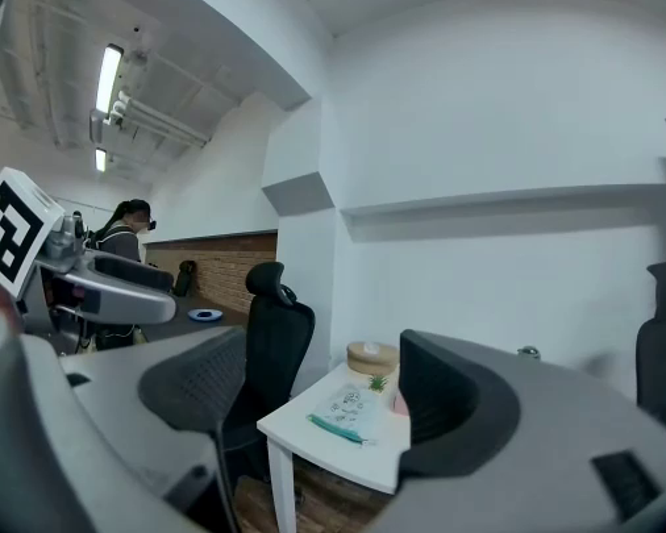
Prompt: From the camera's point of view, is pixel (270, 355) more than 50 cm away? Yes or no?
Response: yes

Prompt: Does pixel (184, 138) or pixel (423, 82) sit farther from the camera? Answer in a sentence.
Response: Pixel (184, 138) is further.

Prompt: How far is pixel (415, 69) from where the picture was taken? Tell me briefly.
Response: Looks like 73.3 cm.

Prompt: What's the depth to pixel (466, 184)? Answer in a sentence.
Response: Its depth is about 66.7 cm.

